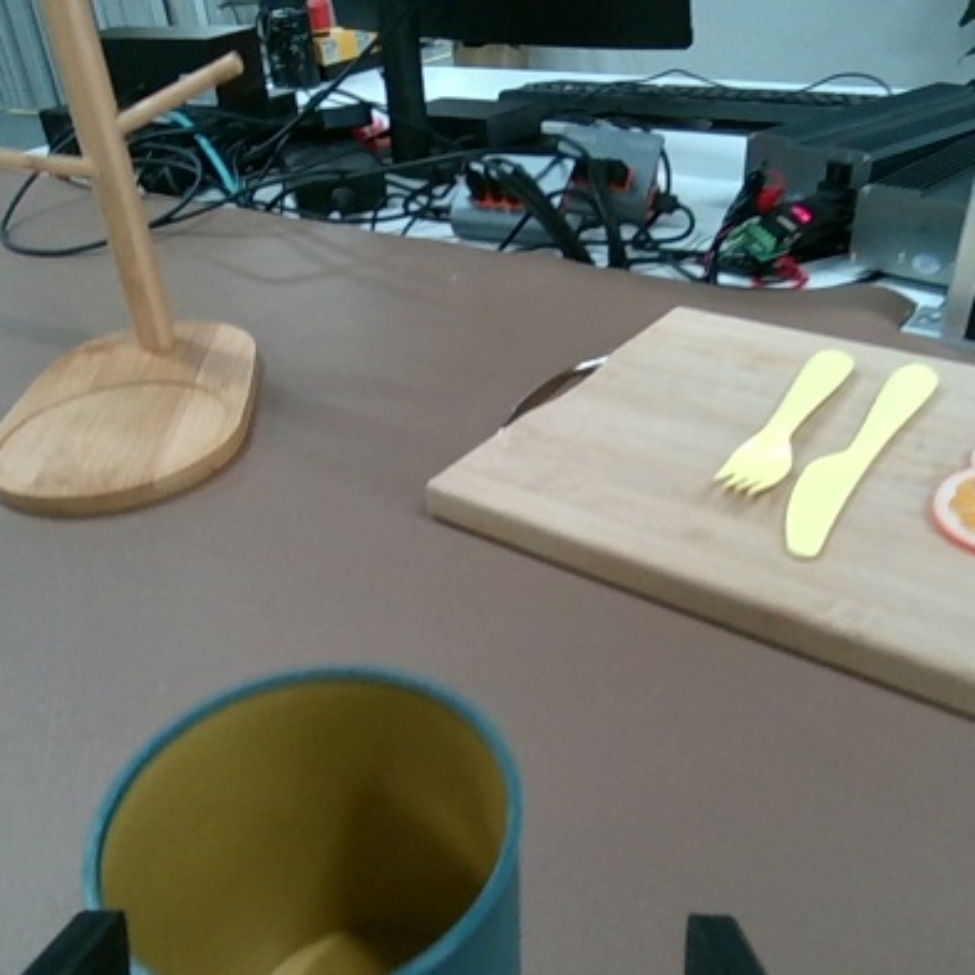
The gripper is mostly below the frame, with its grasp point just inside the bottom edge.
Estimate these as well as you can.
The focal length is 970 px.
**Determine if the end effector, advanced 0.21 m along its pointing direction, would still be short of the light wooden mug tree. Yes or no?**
Yes.

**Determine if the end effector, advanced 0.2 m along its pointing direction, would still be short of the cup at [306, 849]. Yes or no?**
No.

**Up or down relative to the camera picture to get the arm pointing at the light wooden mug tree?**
Up.

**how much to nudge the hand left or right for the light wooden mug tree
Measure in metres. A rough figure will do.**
Left 0.17 m.

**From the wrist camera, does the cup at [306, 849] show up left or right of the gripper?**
Left.

